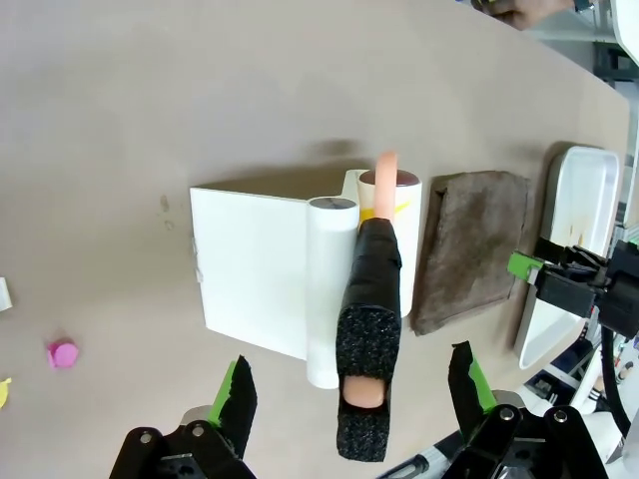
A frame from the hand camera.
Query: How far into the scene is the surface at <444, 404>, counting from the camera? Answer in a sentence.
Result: I'd say 46.7 cm.
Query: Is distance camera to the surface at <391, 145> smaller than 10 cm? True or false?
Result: False
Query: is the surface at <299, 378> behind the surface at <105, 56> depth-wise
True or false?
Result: True
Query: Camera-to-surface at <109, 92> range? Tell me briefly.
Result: 17.4 cm or so.
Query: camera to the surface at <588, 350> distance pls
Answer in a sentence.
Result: I'd estimate 174.9 cm.
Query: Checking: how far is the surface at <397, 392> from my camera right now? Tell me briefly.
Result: Approximately 39.5 cm.
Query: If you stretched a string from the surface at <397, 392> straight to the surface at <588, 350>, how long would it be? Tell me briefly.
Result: Roughly 213.7 cm in a straight line.
